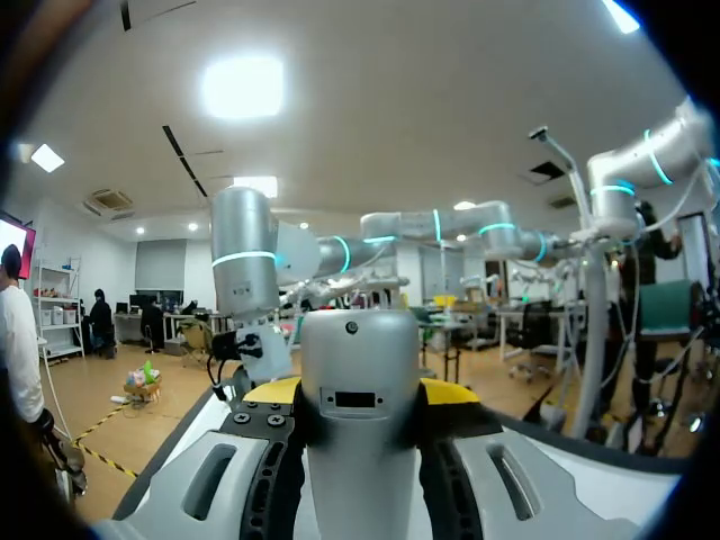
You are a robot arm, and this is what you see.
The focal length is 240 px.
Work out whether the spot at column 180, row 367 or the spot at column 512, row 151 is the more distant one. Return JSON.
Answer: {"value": "spot at column 180, row 367"}
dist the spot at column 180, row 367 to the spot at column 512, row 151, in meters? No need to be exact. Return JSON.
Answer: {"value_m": 5.4}
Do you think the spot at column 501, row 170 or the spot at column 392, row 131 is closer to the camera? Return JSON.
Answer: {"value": "spot at column 392, row 131"}
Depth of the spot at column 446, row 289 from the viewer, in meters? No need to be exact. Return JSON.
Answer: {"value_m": 4.8}
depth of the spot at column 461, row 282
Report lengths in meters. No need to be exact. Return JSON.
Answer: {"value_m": 4.7}
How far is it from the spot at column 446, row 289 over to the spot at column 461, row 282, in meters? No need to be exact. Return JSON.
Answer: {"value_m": 0.4}
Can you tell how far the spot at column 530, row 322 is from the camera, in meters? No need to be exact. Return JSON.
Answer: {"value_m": 2.2}
